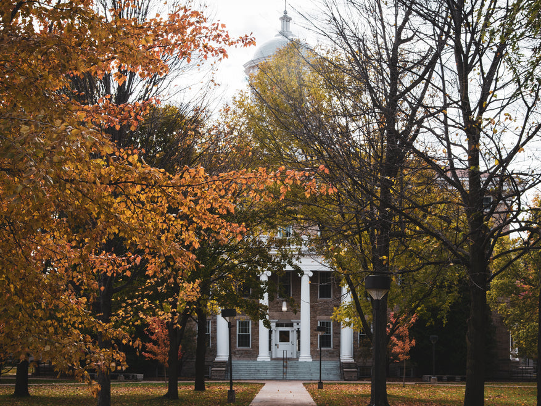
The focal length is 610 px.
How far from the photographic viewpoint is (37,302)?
254 inches

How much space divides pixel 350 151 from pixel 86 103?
551 centimetres

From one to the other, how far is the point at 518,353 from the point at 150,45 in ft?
118

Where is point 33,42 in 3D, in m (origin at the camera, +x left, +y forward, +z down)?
(2.21, 5.77, -1.50)

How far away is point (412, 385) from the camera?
3457cm

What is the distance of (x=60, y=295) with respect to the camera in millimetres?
6783

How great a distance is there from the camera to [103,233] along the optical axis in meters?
7.39

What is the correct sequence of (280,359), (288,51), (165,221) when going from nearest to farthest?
1. (165,221)
2. (288,51)
3. (280,359)

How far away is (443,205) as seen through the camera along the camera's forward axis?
16307 mm

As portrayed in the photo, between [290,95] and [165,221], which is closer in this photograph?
[165,221]

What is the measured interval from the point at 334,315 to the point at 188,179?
767 inches

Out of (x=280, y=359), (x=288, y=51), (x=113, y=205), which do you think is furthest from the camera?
(x=280, y=359)

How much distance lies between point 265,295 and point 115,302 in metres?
24.3

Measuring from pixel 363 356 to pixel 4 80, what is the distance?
38.5 meters

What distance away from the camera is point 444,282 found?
72.6ft

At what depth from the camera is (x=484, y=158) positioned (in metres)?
12.0

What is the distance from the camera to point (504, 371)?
44.9 m

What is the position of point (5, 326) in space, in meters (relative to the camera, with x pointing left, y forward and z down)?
(2.56, 5.97, 1.19)

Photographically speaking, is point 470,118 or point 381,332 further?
point 381,332

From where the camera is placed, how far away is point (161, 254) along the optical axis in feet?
25.5

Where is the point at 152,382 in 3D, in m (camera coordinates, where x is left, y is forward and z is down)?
(7.09, 36.87, 10.74)

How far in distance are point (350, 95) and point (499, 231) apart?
433cm
